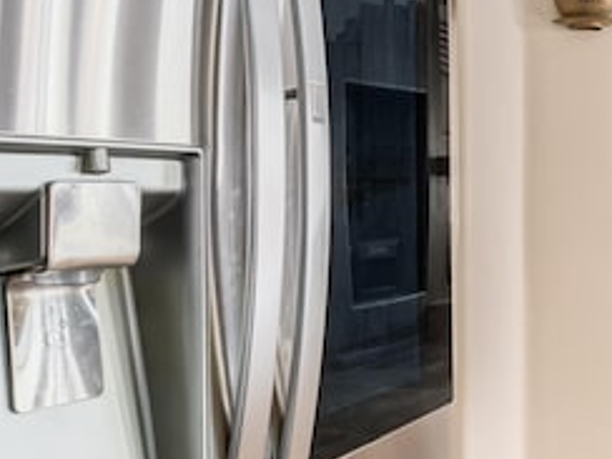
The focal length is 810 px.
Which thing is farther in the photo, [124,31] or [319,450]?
[319,450]

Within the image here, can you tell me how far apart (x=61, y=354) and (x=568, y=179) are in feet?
3.79

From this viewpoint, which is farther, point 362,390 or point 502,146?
point 502,146

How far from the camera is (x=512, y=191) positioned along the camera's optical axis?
1665mm

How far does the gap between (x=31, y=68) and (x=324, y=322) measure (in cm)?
46

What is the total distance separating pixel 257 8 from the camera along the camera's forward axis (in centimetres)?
90

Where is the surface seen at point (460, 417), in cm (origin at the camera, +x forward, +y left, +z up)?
(150, -29, -35)

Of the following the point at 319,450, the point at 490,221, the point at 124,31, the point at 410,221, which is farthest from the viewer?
the point at 490,221

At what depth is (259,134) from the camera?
92 cm

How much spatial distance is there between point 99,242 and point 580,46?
1208mm

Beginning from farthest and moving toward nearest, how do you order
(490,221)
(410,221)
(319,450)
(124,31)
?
1. (490,221)
2. (410,221)
3. (319,450)
4. (124,31)

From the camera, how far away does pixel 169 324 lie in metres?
0.94

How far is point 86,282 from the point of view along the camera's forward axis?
0.87m

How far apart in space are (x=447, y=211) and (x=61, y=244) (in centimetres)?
77

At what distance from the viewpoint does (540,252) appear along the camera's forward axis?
5.55ft

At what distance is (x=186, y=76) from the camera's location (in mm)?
894

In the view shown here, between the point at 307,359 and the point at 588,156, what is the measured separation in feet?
3.15

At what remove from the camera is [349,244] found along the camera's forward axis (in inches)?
45.2

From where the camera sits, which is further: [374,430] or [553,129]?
[553,129]

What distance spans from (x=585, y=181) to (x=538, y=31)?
341 mm

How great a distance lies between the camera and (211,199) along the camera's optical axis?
92 centimetres

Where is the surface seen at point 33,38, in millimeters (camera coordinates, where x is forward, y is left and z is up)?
(778, 237, 173)

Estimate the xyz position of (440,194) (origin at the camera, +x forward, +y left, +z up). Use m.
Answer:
(1.39, -0.24, 0.06)
